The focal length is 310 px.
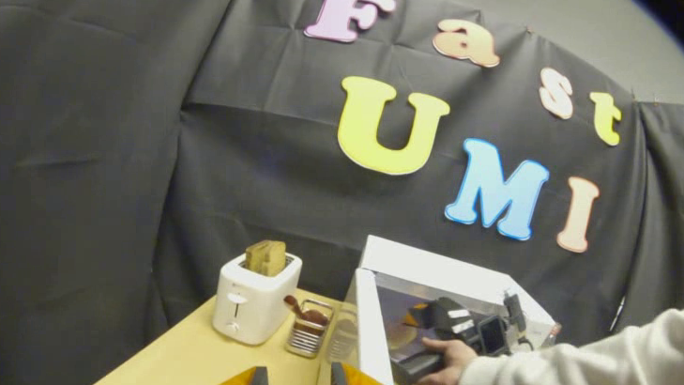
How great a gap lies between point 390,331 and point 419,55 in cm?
94.9

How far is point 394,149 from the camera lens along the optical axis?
92.8 centimetres

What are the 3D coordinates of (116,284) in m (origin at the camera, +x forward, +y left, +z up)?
(0.663, 0.665, -0.286)

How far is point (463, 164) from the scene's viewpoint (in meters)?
0.94

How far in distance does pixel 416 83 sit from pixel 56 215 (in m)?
1.11

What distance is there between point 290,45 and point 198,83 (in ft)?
1.10

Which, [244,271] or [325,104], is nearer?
[244,271]

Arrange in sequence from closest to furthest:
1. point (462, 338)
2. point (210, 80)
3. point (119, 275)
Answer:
point (462, 338)
point (119, 275)
point (210, 80)

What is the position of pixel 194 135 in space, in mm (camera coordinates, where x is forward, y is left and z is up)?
(858, 455, 222)

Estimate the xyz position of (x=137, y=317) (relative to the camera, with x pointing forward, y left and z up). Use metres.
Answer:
(0.739, 0.676, -0.450)

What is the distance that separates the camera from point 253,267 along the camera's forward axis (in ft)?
1.93

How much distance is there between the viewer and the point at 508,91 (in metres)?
0.94

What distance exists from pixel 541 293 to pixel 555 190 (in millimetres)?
456

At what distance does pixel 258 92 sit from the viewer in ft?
2.89

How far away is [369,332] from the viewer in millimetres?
297

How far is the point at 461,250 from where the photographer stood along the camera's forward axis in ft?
3.12

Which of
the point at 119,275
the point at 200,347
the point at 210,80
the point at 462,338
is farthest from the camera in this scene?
the point at 210,80

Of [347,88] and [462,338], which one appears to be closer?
[462,338]

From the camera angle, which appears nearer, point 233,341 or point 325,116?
point 233,341

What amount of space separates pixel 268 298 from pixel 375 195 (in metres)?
0.52

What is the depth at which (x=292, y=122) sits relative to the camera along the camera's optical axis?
0.89m

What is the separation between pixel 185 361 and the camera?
398mm

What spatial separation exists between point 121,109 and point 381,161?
0.77 m
